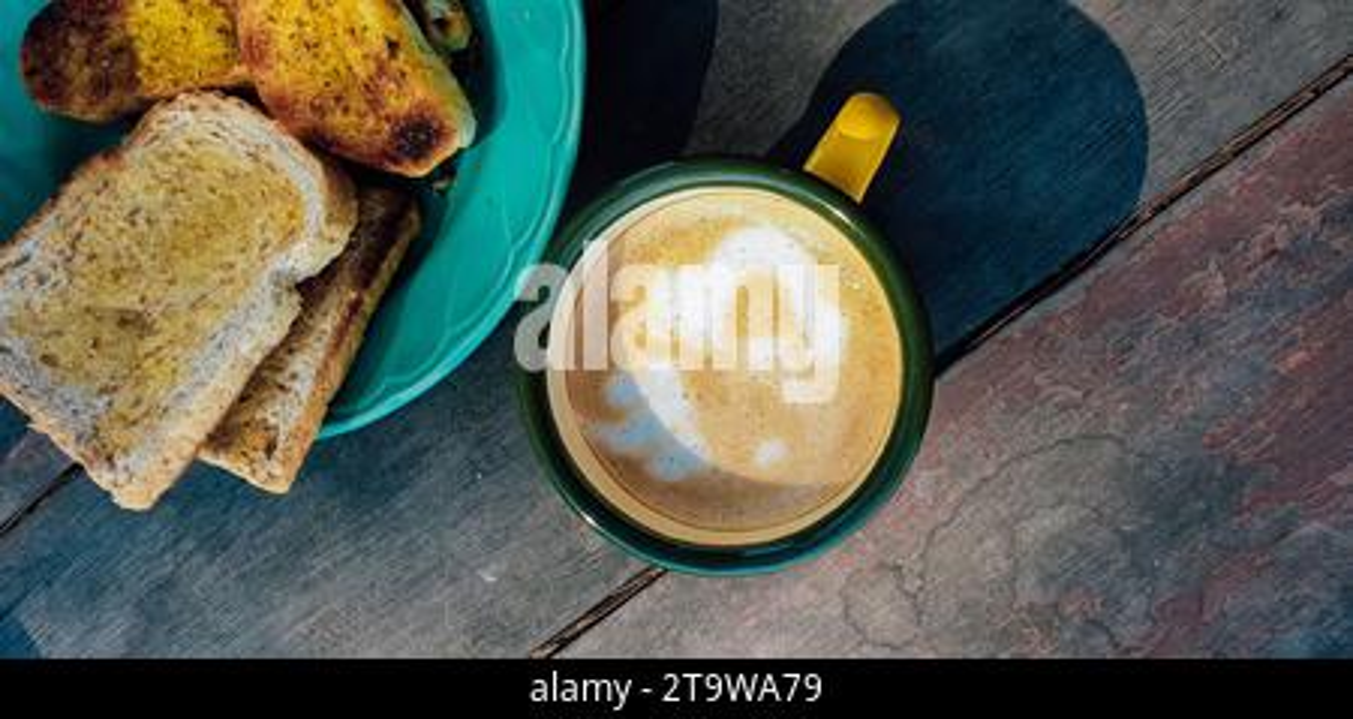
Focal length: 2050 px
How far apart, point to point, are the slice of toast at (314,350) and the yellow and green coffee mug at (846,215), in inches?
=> Around 5.5 in, point to point.
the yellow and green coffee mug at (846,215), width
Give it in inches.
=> Looks like 4.0 in.
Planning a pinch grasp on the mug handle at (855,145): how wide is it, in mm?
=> It measures about 16 mm.
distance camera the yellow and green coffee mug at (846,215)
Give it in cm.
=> Around 50.3 cm.
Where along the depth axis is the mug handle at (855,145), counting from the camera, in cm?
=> About 51.2 cm.
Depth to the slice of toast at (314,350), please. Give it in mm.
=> It's 523 mm away.
